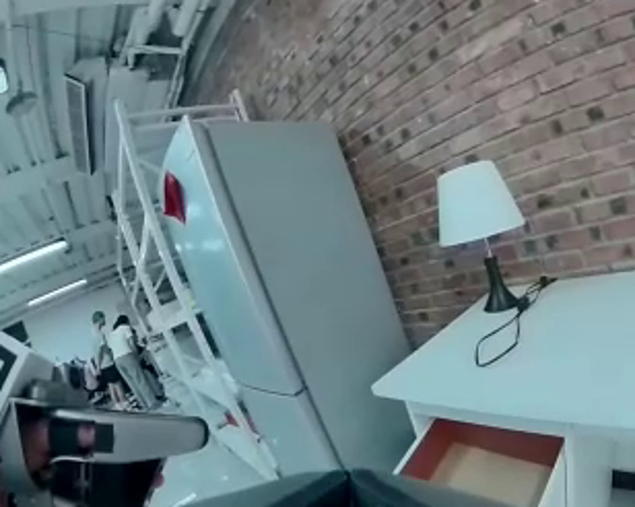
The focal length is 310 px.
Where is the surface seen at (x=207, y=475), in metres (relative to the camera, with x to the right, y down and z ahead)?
(-0.848, 1.539, 1.842)

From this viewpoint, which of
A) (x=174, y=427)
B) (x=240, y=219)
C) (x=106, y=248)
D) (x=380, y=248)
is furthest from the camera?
(x=106, y=248)

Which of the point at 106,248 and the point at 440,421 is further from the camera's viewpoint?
the point at 106,248

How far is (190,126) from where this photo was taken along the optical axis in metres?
0.86

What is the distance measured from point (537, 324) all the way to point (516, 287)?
0.33 metres

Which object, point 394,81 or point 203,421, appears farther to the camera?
point 394,81

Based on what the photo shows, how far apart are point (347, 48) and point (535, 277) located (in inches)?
41.85

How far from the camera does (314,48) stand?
1.28 meters

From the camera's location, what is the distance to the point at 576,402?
274mm

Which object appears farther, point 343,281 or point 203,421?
point 343,281

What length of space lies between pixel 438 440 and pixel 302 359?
1.496ft

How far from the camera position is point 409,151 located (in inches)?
41.79

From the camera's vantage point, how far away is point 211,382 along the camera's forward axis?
5.384 ft

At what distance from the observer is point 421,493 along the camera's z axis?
0.218 feet

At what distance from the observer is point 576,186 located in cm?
67.3

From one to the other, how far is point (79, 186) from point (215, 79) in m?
2.64

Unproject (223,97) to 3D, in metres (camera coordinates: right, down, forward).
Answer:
(-0.595, -0.993, 1.948)

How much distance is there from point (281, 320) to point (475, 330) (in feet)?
1.73

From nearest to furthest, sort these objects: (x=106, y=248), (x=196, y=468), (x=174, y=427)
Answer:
(x=174, y=427), (x=196, y=468), (x=106, y=248)

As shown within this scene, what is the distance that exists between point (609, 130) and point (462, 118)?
413 mm

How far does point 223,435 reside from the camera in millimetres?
1846

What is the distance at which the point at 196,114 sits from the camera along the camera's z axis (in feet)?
5.16

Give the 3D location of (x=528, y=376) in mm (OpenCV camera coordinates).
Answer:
(317, 173, 377)
